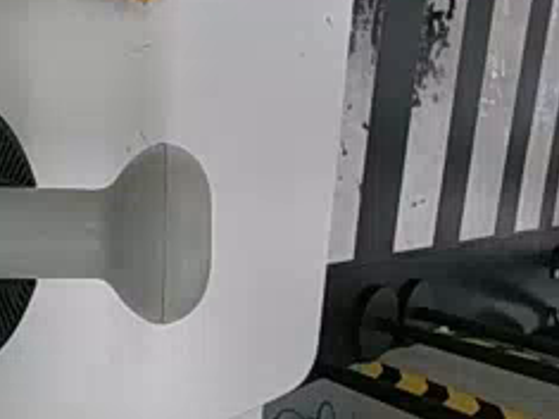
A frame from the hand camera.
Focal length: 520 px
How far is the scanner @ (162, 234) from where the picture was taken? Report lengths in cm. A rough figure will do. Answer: 17 centimetres
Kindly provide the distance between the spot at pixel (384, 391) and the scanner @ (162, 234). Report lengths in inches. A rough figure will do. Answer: 50 inches
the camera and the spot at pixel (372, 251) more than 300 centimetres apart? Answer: No
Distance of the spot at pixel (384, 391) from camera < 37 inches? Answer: No
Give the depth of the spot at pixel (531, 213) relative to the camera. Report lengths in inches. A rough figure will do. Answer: 152 inches
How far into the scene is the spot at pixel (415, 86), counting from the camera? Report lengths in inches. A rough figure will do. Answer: 88 inches
